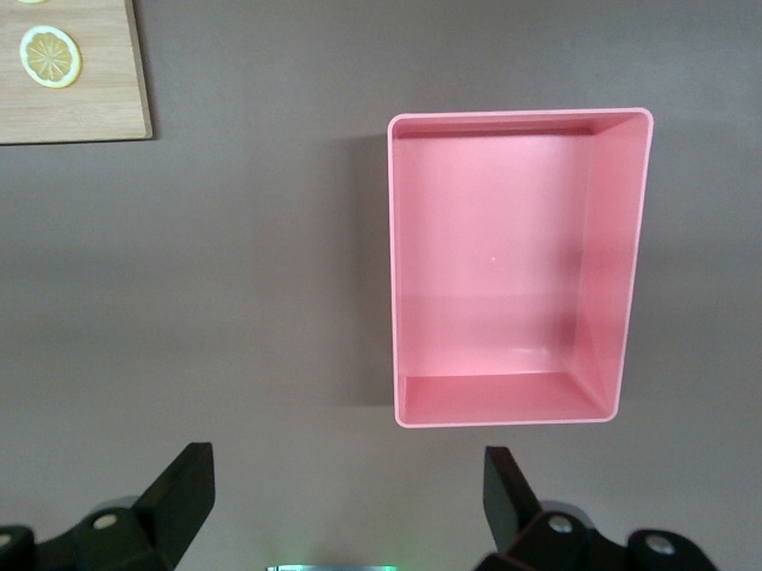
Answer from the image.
Q: Which way and how far, horizontally and vertically, to line the fingers up with the pink bin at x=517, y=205?
[A] right by 17 cm / down by 11 cm
[B] left by 17 cm / down by 11 cm
[C] right by 17 cm / up by 11 cm
[D] left by 17 cm / up by 11 cm
A: C
Q: Tell me the along-axis distance from the gripper's tips to the pink bin.
[A] 124 cm
[B] 21 cm
[C] 38 cm
[D] 69 cm
A: C
